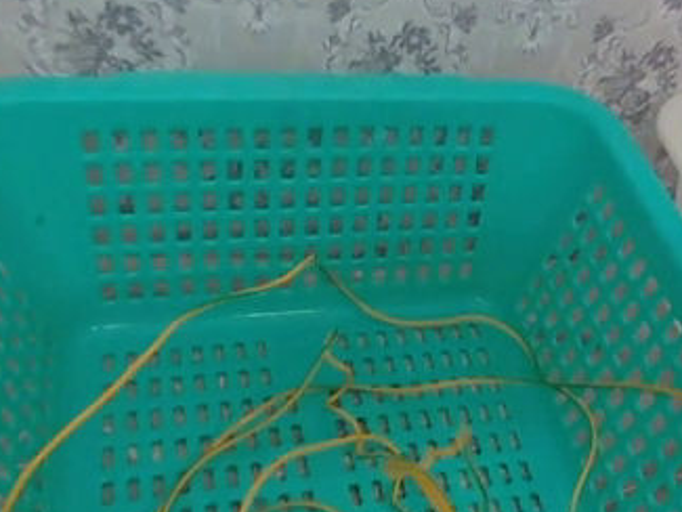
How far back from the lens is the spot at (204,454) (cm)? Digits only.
31.9

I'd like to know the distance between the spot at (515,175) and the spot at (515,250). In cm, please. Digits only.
3.7

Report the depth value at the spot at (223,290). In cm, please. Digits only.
36.6

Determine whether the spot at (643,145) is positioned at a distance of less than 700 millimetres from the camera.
yes

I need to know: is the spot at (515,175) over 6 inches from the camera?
yes

